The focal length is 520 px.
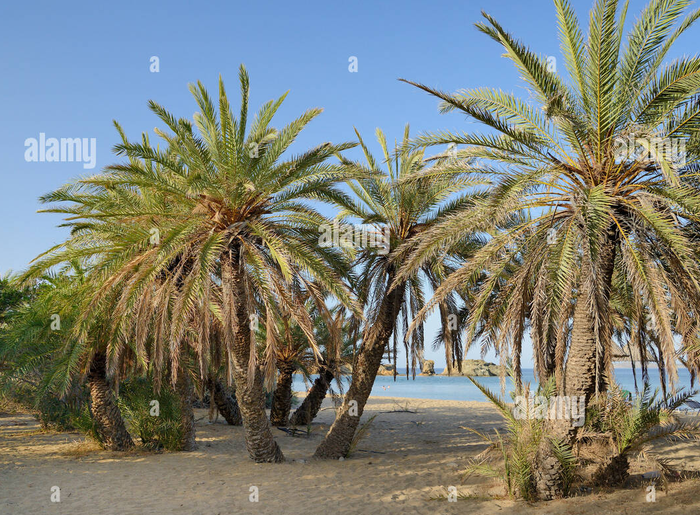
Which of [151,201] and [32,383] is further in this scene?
[32,383]

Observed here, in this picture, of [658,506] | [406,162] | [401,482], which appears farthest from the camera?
[406,162]

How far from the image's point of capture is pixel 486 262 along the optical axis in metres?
9.63

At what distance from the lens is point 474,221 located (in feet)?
30.2

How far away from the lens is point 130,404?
1517 cm

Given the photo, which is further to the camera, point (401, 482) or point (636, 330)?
point (636, 330)

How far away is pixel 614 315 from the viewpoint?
48.8ft

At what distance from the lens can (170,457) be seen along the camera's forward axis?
13393 millimetres

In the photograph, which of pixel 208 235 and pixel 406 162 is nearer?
pixel 208 235

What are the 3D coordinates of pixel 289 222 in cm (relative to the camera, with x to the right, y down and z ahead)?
(-141, -82, 1216)

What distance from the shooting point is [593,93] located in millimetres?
8691

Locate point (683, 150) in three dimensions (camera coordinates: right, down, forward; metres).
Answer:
(5.48, -1.76, 8.51)

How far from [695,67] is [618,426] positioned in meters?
5.83

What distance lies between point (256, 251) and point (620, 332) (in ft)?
39.7

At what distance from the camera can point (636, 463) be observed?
10.7 meters

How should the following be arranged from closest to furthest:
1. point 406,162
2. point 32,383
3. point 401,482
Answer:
point 401,482, point 406,162, point 32,383

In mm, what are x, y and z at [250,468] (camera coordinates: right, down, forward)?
(-2328, 4937, 12060)

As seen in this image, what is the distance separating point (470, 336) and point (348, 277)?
4.15m

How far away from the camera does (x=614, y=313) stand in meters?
14.8

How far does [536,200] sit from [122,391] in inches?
552

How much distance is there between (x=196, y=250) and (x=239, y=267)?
3.49 feet

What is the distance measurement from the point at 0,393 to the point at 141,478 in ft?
26.3

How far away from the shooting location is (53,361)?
47.2 feet
